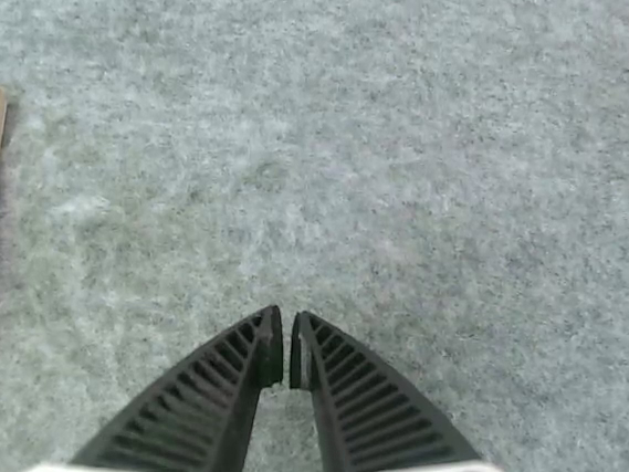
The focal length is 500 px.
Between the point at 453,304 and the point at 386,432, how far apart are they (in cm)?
10.8

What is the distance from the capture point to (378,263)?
0.626 feet

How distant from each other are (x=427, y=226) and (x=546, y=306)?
5.3cm

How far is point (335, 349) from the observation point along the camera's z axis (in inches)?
4.53

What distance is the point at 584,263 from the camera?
20.3 centimetres

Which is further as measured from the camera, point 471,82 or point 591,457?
point 471,82

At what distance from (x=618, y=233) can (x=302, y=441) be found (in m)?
0.154

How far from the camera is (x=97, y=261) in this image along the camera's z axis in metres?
0.175

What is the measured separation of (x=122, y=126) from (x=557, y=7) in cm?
22.7

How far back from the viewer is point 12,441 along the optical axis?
0.490ft

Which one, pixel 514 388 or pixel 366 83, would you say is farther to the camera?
pixel 366 83

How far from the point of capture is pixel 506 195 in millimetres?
212

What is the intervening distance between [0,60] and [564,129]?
0.244 m

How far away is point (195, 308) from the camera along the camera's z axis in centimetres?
17.4

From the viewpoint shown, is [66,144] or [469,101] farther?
[469,101]

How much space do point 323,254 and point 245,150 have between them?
0.176ft

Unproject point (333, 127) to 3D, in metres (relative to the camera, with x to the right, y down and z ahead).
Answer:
(0.008, -0.046, 0.214)

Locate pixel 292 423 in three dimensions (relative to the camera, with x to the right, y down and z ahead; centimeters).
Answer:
(-0.7, 6.1, 16.3)

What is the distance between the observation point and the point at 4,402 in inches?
6.03

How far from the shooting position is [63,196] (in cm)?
18.3

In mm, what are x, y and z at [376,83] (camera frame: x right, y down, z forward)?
(28, -69, 227)
